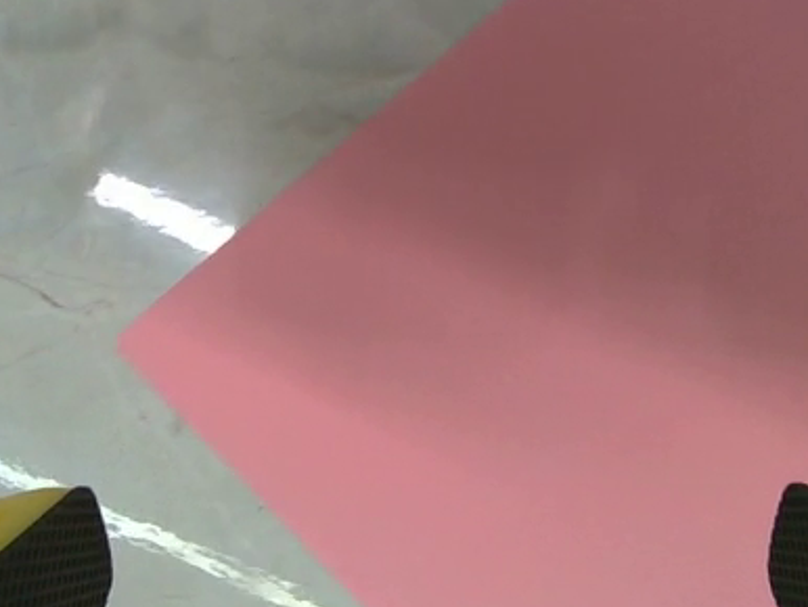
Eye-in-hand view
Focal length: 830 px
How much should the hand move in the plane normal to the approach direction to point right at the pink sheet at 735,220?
Right: 4.0 cm and up: 2.4 cm
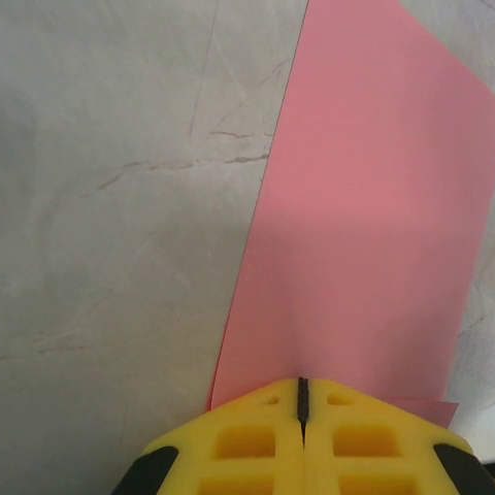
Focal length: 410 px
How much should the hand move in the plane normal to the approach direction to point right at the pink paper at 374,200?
Right: 1.9 cm and up: 3.8 cm
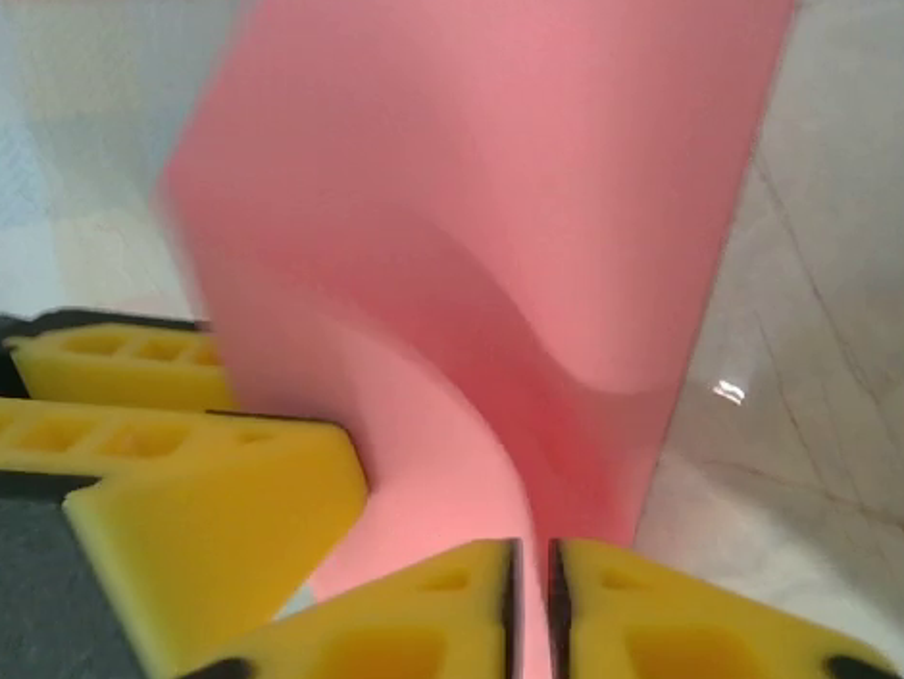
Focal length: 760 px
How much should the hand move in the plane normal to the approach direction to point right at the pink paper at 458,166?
Left: 1.2 cm and up: 3.8 cm
